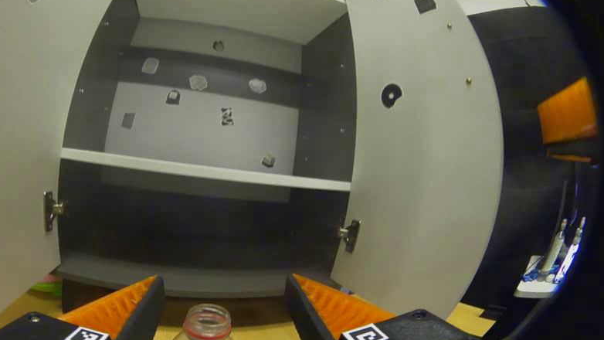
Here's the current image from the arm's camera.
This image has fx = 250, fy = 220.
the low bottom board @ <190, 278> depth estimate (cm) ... 32.8
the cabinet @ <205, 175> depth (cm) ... 31.0
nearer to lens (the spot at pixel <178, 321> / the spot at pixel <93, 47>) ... spot at pixel <93, 47>
